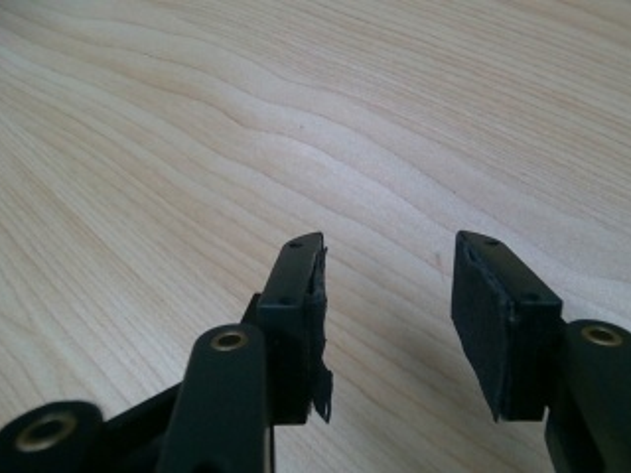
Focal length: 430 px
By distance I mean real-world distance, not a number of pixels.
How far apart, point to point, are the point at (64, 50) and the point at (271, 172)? 14.1 centimetres
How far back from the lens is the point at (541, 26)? 16.6 centimetres
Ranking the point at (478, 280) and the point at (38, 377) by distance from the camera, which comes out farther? the point at (38, 377)
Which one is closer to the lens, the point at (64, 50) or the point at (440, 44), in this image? the point at (440, 44)
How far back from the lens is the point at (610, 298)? 12.0 centimetres
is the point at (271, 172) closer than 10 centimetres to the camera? no
